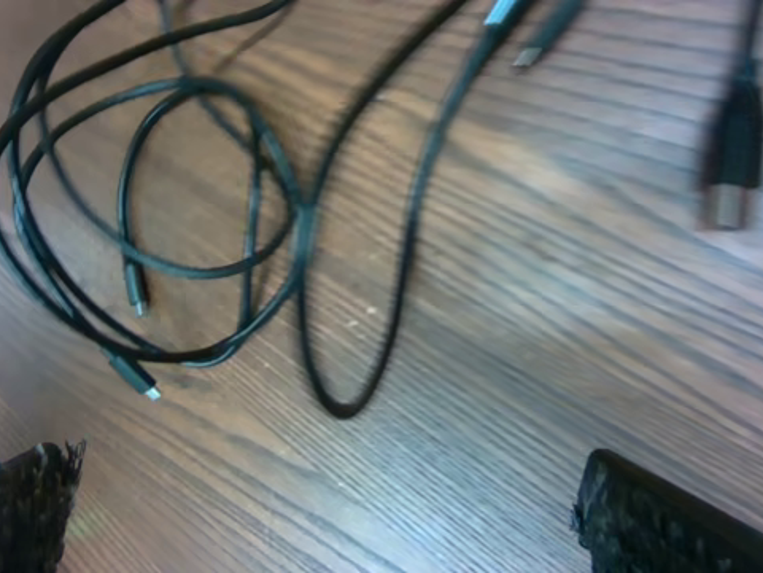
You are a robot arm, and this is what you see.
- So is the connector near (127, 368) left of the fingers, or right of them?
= left
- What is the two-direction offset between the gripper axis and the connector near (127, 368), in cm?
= left by 10.3 / down by 7.4
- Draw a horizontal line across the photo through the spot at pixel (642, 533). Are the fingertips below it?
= no
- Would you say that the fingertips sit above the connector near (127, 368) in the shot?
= no
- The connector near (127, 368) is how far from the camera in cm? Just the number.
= 25.6
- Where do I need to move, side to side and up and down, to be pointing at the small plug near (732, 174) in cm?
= right by 12.0 / up by 3.7
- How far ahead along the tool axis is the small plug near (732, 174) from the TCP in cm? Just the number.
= 8.4
